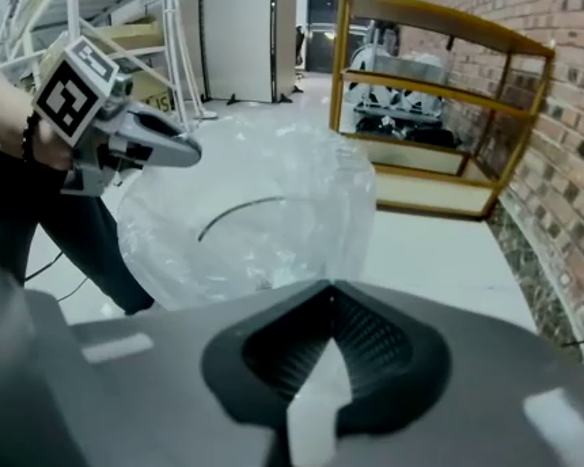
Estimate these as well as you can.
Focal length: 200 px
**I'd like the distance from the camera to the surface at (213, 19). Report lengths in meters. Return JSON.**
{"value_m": 1.339}

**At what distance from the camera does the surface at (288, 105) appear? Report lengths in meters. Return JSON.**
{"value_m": 1.797}

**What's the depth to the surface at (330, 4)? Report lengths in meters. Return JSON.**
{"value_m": 2.884}

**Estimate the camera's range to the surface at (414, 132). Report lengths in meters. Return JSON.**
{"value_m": 0.889}

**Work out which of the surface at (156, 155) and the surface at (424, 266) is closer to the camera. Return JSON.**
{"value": "surface at (156, 155)"}

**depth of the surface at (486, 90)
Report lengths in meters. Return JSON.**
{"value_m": 0.520}

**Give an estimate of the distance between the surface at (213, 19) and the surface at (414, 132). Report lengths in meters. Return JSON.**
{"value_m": 2.229}

